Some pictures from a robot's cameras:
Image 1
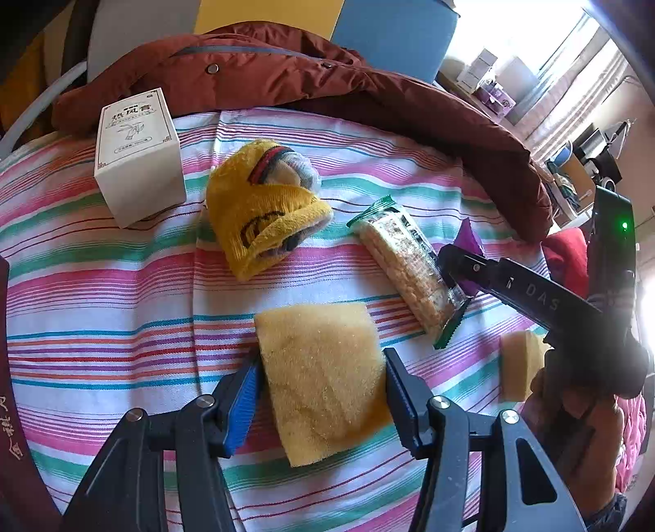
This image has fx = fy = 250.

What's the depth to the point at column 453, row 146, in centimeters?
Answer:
27.1
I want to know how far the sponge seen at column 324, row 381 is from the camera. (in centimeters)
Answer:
9.3
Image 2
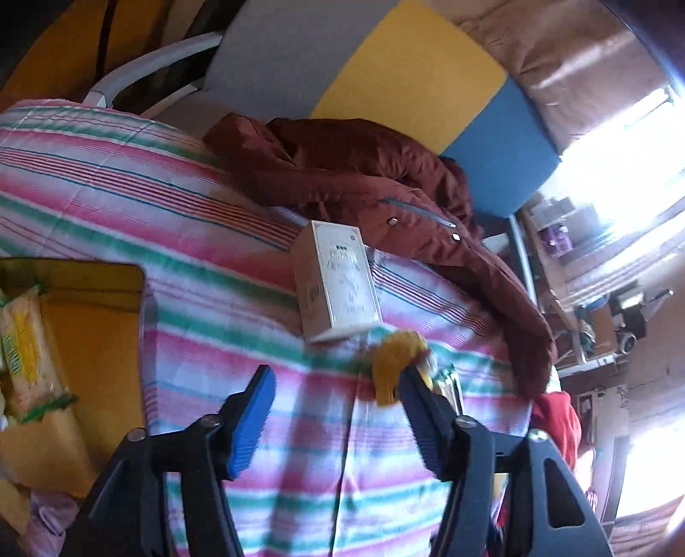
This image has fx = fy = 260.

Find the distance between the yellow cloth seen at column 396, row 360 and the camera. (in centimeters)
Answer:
22.8
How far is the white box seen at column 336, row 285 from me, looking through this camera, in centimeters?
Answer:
20.6
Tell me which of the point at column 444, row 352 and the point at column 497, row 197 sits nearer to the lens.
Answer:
point at column 444, row 352
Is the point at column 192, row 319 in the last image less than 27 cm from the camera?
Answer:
Yes
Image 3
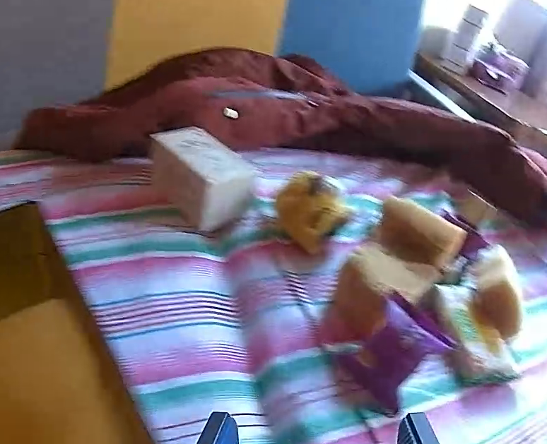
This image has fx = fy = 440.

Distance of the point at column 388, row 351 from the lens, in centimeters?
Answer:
25.8
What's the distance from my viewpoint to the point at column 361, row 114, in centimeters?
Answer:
53.2
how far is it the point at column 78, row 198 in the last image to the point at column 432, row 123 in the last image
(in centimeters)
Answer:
43.1
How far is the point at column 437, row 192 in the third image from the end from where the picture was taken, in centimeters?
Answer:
22.9
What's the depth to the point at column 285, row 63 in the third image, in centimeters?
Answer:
63.3
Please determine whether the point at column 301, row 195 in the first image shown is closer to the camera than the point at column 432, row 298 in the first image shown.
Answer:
Yes
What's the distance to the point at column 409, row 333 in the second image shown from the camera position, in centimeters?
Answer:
23.9
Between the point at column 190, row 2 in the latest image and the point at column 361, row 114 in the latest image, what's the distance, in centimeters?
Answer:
55.6
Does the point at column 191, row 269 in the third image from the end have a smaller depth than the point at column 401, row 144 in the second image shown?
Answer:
Yes
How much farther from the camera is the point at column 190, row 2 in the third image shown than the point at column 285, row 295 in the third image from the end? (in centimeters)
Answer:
71.4
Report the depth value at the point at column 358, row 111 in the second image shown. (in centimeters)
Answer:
58.9
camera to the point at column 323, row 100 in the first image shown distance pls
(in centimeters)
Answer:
21.7
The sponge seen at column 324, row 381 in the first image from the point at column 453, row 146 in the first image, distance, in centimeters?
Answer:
33.9
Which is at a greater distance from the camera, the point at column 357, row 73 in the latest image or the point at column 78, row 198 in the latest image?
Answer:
point at column 357, row 73 in the latest image
